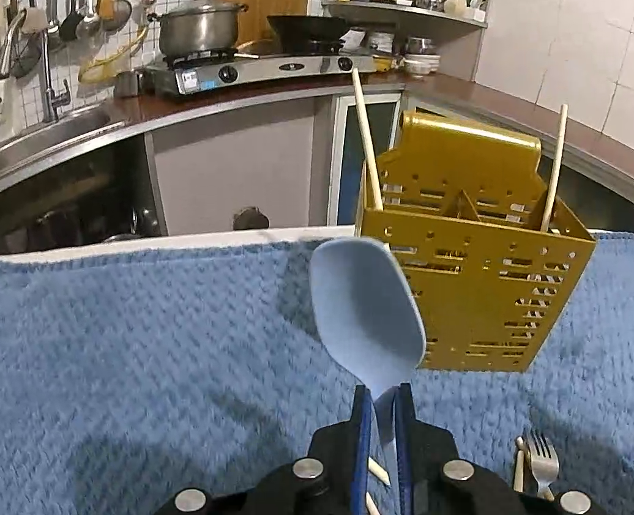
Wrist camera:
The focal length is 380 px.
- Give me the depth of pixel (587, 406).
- 23.0 centimeters
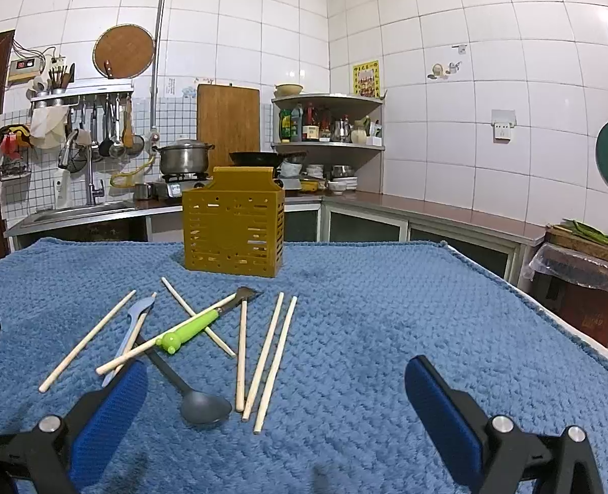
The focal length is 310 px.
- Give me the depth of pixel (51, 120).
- 106.1 centimeters
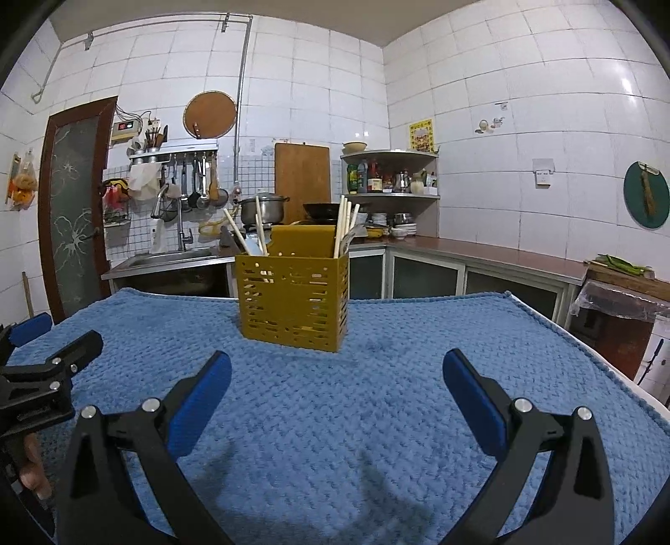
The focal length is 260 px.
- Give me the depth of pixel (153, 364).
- 27.1 centimeters
